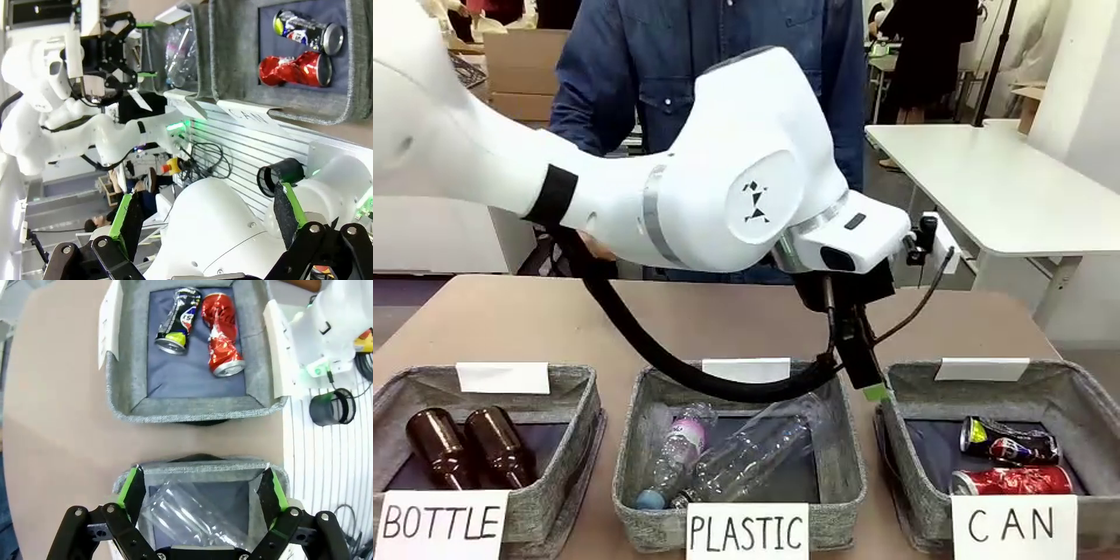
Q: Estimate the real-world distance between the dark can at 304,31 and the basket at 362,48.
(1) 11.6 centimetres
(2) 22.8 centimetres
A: 1
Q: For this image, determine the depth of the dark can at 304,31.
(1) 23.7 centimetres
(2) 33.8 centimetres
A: 2
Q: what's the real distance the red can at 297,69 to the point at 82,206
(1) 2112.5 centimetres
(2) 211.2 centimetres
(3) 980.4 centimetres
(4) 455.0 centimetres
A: 4
